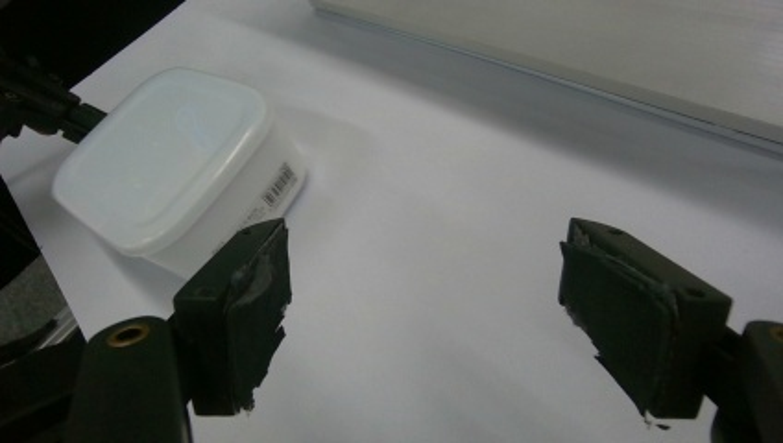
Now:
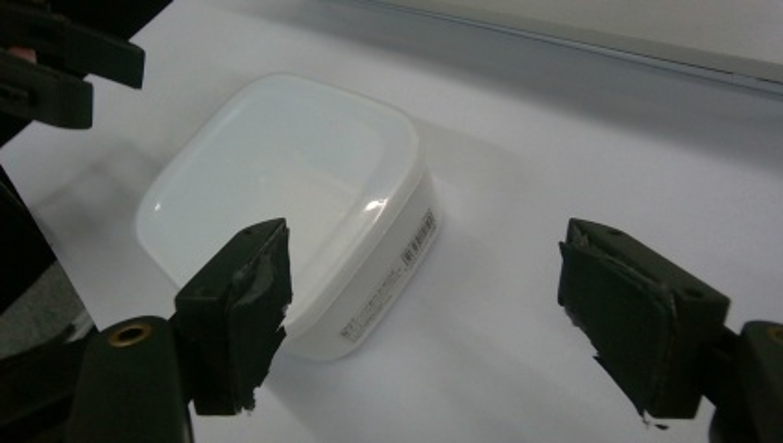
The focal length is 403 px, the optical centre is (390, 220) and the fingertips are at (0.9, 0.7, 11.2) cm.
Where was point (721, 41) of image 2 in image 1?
[704, 93]
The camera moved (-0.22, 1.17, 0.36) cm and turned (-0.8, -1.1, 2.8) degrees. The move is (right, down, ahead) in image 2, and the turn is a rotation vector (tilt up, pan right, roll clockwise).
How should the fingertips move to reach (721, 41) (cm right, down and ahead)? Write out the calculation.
In image 1: (704, 93)
Lens distortion: small
With the camera's turn undone = (704, 93) rotated by (0.8, 1.1, -2.8) degrees = (711, 69)
Parallax in y = 69 - 41 = 28 px
Pixels from centre = 69 - 220 = -151 px
Depth = (focal length · move down - pixels from centre · move ahead) / parallax = (403 · 1.17 - (-151) · 0.36) / 28 = (471.51 - (-54.36)) / 28 = 525.87 / 28 = 18.8 cm
Right of the camera ≈ 15.6 cm
Down from the camera ≈ -8.5 cm
From the fingertips = (right, down, depth) - fingertips = (15.6, -8.5, 18.8) - (0.9, 0.7, 11.2) = (14.7, -9.2, 7.6) cm
Between the fingers? no
